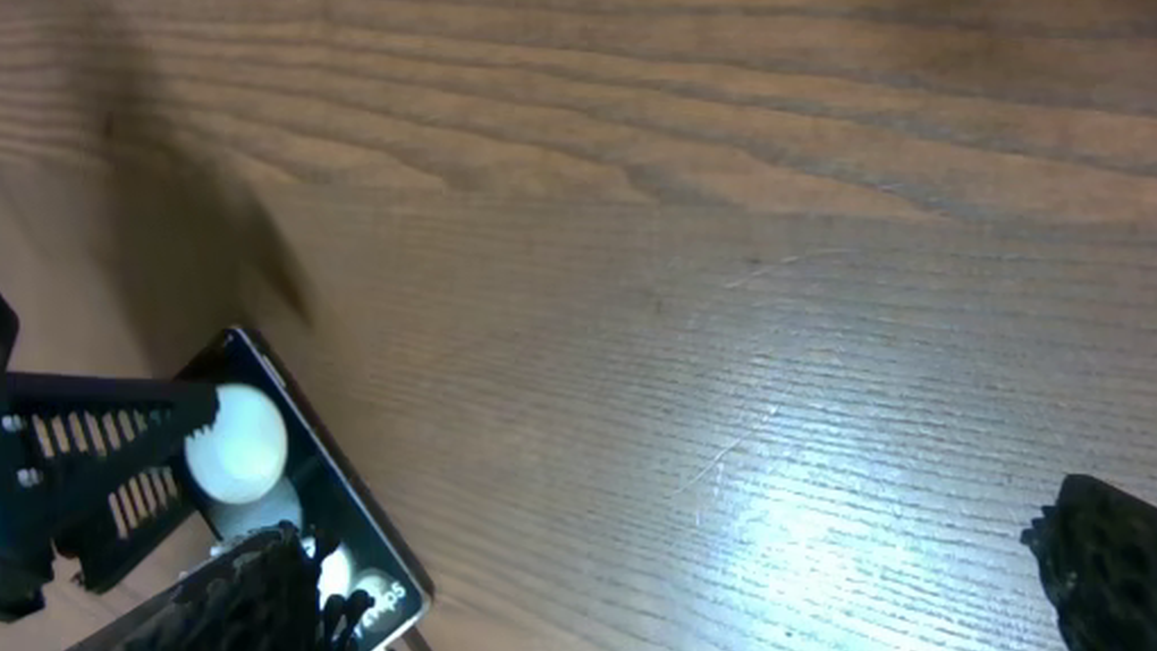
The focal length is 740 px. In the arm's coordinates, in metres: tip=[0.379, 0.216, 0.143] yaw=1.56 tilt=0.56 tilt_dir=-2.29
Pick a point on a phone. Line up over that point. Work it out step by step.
Phone: at (321, 493)
Where the gripper would land: (861, 375)
Error right in the picture: about -0.238 m
Error up in the picture: about -0.074 m
Picture right, in the arm's axes = (cos(yaw), sin(yaw)) = (cos(1.56), sin(1.56)) = (0.011, 1.000)
Picture up, in the arm's axes = (-sin(yaw), cos(yaw)) = (-1.000, 0.011)
Move = error right * picture right + error up * picture up = -0.238 * (0.011, 1.000) + (-0.074) * (-1.000, 0.011) = (0.071, -0.239) m
New position = tip + move = (0.379, 0.216) + (0.071, -0.239) = (0.450, -0.023) m
Distance to move = sqrt(0.071^2 + (-0.239)^2) = 0.249 m
Lined up before the move (within 0.02 m)? 0.249 >= 0.02, so no
